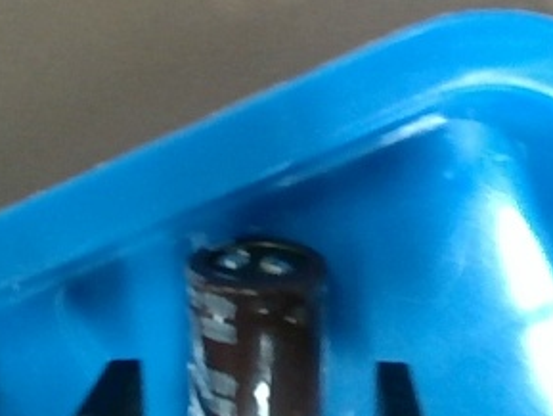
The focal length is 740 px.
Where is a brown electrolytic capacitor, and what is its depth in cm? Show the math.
Position in the image: (255, 397)
Endpoints: (190, 394), (318, 394)
Size in the image = 318 - 190 = 128 px
Real size: about 2.7 cm
Distance from the camera = focal length * real size / size in the image = 740 * 2.7 / 128 = 15.6 cm
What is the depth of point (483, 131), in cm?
16.0
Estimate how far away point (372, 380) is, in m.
0.177
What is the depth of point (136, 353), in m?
0.178
